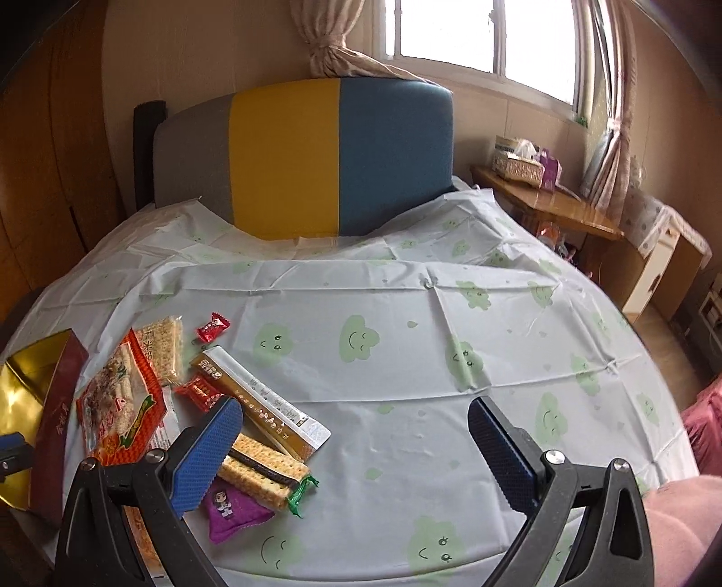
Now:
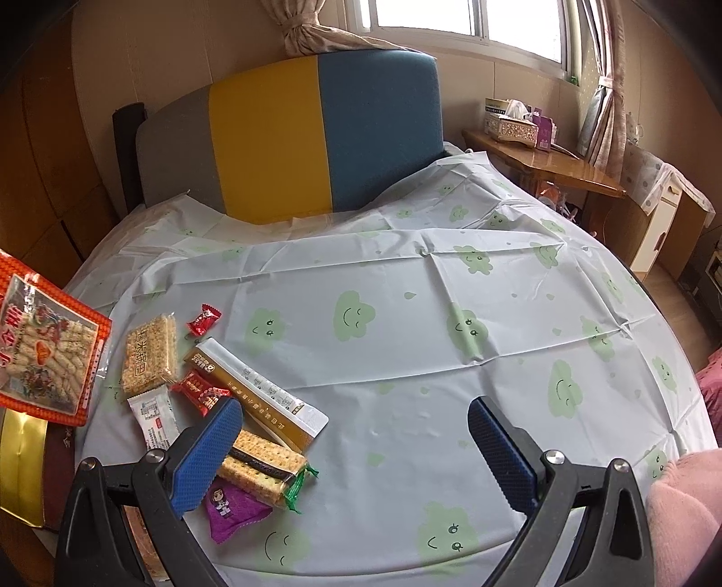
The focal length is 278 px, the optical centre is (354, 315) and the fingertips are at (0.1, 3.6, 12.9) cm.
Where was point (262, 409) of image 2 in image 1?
[267, 419]
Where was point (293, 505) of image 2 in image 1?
[296, 510]
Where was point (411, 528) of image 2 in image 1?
[403, 539]
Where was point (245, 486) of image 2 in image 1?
[248, 490]
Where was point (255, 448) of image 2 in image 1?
[260, 455]
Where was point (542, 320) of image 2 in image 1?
[534, 355]
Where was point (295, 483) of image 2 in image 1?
[298, 490]
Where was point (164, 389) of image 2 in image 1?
[168, 390]
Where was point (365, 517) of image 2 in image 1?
[360, 526]
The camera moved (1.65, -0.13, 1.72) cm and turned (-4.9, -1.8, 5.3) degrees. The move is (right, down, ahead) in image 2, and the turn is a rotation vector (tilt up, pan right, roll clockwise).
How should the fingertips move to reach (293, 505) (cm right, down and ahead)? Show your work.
In image 1: (296, 510)
Lens distortion: too large to triangulate
Depth by eye: about 14.9 cm
Right of the camera: about -4.0 cm
Down from the camera: about 12.5 cm
From the fingertips = (right, down, depth) - fingertips = (-4.0, 12.5, 14.9) - (0.1, 3.6, 12.9) = (-4.1, 8.9, 2.0) cm
Would the fingertips close on that exact spot? no
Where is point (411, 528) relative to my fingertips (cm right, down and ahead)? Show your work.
In image 1: (403, 539)
Lens distortion: too large to triangulate
Depth by eye: about 15.2 cm
Right of the camera: about 4.1 cm
Down from the camera: about 15.2 cm
From the fingertips = (right, down, depth) - fingertips = (4.1, 15.2, 15.2) - (0.1, 3.6, 12.9) = (4.0, 11.6, 2.3) cm
Would the fingertips close on that exact spot? no
